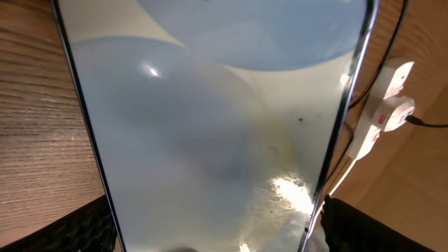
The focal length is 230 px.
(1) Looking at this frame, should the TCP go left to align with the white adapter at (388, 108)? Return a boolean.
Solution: false
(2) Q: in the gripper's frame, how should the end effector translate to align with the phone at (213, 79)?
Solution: Move the gripper 3 mm left and 53 mm up.
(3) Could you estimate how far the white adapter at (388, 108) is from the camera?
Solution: The depth is 362 mm.
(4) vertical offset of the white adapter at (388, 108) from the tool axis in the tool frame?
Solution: The up/down offset of the white adapter at (388, 108) from the tool axis, in gripper coordinates, is 62 mm down.
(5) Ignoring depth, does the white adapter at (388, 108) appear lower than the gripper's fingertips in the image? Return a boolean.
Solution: False.
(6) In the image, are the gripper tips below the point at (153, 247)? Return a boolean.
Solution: False.
